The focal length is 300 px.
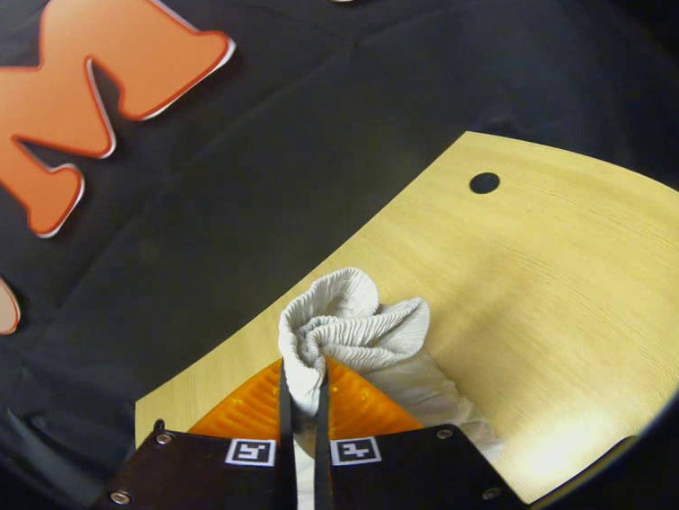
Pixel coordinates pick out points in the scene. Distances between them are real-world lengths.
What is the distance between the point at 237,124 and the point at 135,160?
146 mm

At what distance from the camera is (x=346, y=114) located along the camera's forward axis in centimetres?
38.2

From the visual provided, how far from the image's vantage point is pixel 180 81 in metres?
0.25

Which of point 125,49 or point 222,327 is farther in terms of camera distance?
point 222,327

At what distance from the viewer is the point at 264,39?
0.910 feet

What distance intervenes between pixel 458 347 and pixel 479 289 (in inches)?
2.66

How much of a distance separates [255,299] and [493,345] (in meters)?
0.35

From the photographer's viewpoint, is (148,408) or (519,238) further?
(148,408)

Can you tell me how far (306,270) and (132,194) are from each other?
0.29 meters

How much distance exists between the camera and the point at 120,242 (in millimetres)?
313

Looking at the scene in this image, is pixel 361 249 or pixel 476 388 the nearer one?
pixel 476 388

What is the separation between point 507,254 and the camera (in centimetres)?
26.7

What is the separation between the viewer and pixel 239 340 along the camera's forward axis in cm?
39.9

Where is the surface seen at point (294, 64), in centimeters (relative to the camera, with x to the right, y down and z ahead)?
(-5.3, -30.7, 32.2)

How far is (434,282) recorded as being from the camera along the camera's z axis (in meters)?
0.30

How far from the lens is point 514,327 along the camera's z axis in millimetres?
216

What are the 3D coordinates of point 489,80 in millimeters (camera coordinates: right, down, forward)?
(323, -384, 419)

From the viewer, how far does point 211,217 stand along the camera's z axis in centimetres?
36.0

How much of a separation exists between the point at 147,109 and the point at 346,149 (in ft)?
0.95

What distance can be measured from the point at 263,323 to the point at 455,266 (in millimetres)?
277

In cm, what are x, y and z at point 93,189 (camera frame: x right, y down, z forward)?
(-31.9, -9.3, 26.5)
